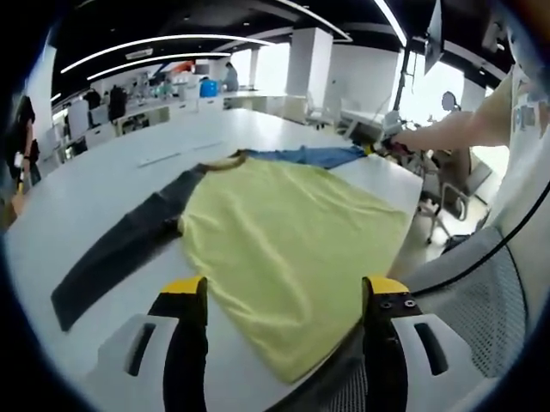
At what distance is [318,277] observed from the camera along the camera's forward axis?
20.2 centimetres

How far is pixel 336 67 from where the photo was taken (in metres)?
3.607

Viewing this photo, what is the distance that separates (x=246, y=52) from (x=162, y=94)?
3.047 m

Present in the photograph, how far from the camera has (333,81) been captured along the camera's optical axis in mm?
3865

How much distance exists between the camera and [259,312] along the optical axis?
16.2 cm

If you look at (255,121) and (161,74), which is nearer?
(255,121)

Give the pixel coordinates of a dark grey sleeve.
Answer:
(120, 249)

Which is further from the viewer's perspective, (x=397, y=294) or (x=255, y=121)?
(x=255, y=121)

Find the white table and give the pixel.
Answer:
(102,171)

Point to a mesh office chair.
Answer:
(464, 293)

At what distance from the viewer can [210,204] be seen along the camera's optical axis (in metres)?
0.288

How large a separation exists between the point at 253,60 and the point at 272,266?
640.6 centimetres

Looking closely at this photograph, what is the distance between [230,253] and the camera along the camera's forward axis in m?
0.218

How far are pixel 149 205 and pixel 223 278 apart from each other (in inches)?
8.18

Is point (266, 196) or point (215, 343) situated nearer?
point (215, 343)

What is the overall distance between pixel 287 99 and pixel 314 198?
3.474 metres

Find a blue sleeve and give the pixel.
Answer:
(314, 156)

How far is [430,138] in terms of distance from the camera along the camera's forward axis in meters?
0.349

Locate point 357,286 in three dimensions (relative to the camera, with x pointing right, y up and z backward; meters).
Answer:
(0.091, -0.101, -0.194)

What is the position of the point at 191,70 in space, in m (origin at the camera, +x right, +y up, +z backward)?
(-3.115, 4.525, -4.380)

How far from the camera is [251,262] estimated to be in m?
0.211
